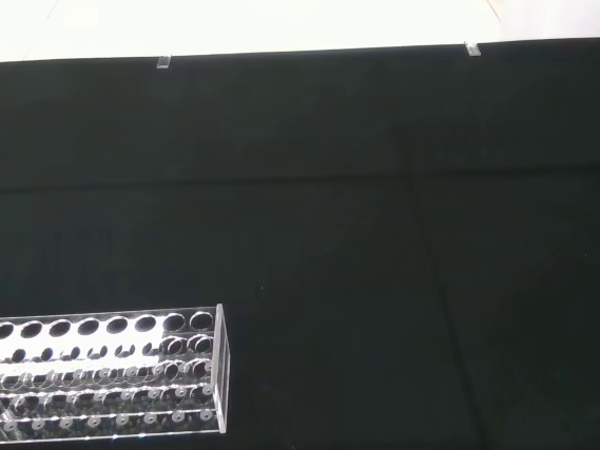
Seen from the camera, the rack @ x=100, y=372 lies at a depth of 0.55 metres.
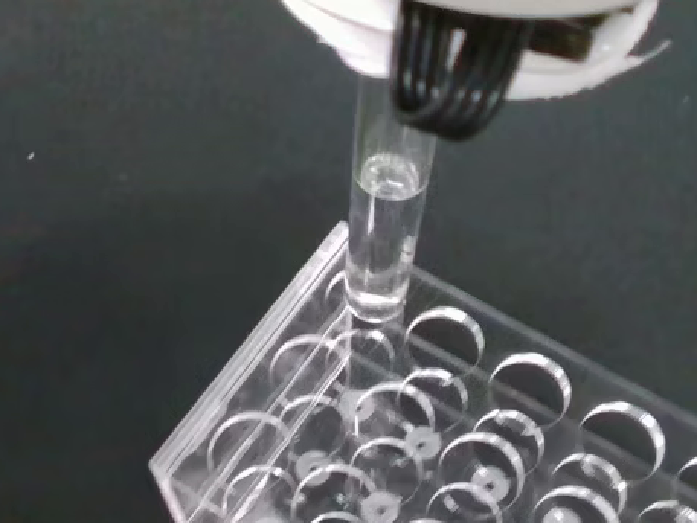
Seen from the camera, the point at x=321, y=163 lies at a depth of 0.35 metres.
